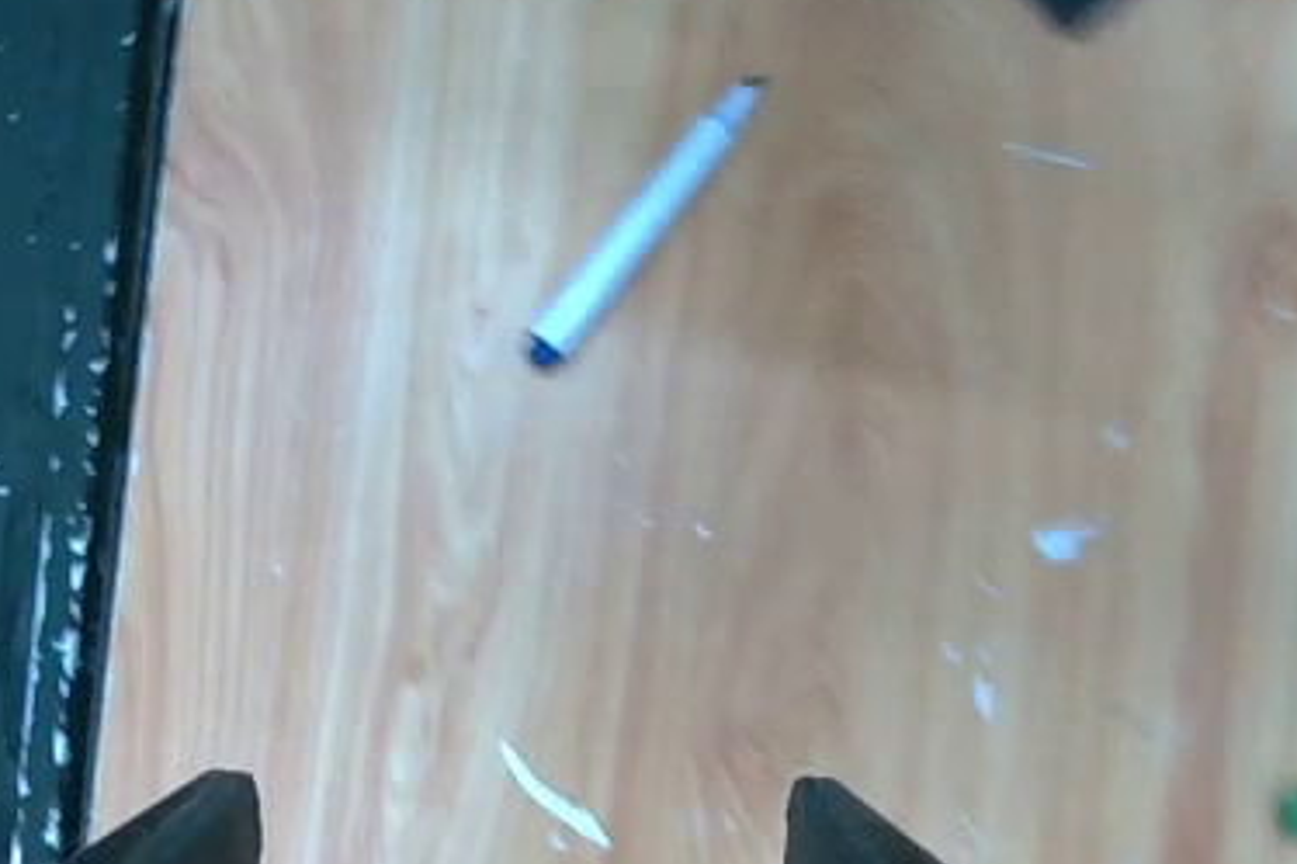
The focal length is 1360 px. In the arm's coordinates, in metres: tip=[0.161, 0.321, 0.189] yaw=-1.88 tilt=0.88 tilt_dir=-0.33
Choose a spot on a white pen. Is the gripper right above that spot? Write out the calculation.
White pen: pixel (691, 164)
Spot straight below the gripper: (527, 723)
Offset right in the picture ≈ 0.039 m
Offset up in the picture ≈ 0.134 m
Picture right, in the arm's axes = (cos(yaw), sin(yaw)) = (cos(-1.88), sin(-1.88)) = (-0.304, -0.953)
Picture up, in the arm's axes = (-sin(yaw), cos(yaw)) = (0.953, -0.304)
Move = offset right × picture right + offset up × picture up = 0.039 × (-0.304, -0.953) + 0.134 × (0.953, -0.304) = (0.116, -0.078) m
New position = tip + move = (0.161, 0.321) + (0.116, -0.078) = (0.277, 0.243) m
Length of the move = √(0.116² + (-0.078)²) = 0.140 m
Lined up (within 0.02 m)? 0.140 ≥ 0.02, so no
